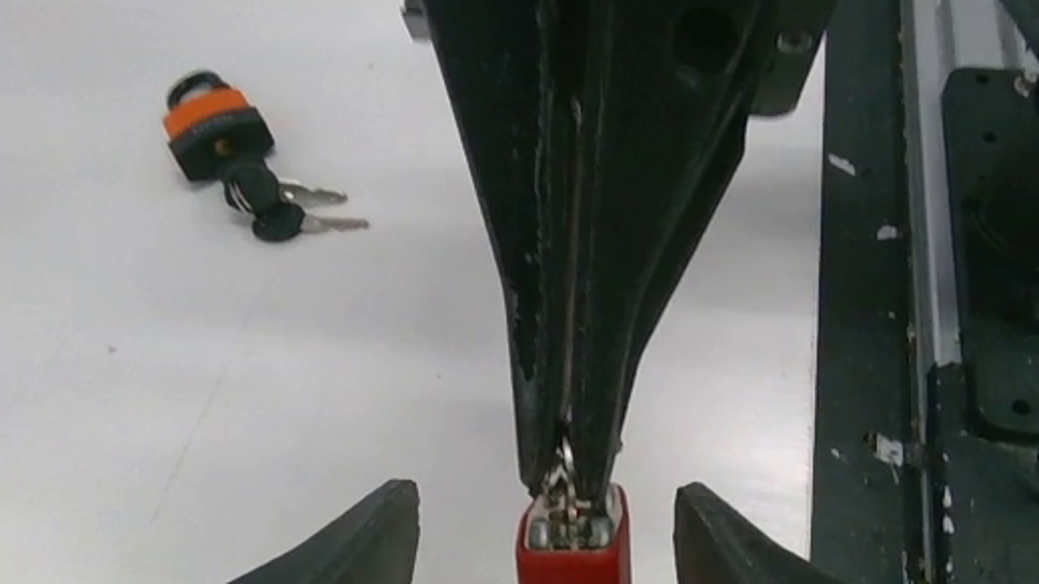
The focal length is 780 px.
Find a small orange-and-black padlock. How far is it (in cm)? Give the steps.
Position in the image: (217, 129)
Edges: (168, 145), (250, 104)
Size in pixels = sqrt((250 - 168)**2 + (145 - 104)**2) = 92 px
Actual size ~ 4.4 cm
Distance = focal length * actual size / size in pixels = 780 * 4.4 / 92 = 37.3 cm
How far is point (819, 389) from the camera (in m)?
0.31
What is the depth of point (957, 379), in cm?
29.1
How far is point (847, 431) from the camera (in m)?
0.30
